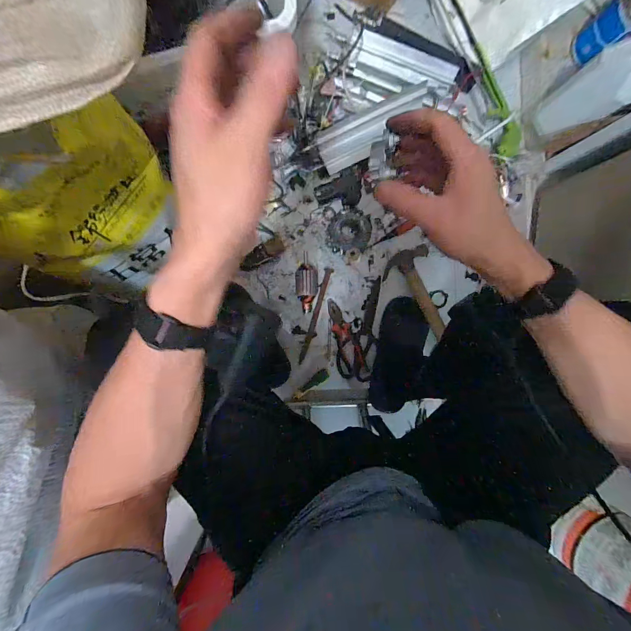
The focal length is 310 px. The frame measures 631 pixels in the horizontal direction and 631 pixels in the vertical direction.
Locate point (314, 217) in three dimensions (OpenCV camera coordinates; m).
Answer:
(-0.002, -0.245, 0.783)

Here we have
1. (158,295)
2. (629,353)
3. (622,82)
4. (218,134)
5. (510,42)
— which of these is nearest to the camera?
(218,134)

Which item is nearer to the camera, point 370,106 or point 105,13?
point 105,13

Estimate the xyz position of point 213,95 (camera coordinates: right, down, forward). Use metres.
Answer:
(-0.059, -0.126, 0.180)

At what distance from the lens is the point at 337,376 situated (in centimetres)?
79.1

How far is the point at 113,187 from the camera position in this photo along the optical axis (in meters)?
0.403

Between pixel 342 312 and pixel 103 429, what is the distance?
0.607 metres

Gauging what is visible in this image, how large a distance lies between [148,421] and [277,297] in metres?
0.549

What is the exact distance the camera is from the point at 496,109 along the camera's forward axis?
756mm

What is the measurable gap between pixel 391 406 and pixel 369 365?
4.38 inches

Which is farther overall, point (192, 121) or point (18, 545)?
point (18, 545)

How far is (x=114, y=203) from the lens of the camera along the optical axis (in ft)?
1.367

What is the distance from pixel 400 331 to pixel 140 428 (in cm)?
64.2

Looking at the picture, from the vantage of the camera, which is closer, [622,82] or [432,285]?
[622,82]

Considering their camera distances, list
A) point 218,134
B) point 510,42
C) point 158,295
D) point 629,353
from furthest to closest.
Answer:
1. point 510,42
2. point 629,353
3. point 158,295
4. point 218,134

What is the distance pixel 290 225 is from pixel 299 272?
0.406ft

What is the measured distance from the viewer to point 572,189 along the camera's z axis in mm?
636

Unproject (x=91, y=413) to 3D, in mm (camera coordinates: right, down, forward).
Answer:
(-172, 75, 241)

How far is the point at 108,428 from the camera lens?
0.242 metres

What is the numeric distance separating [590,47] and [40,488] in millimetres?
1188

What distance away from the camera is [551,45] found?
75.0 centimetres

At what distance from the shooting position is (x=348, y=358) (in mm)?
795

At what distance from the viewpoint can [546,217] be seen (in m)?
0.685
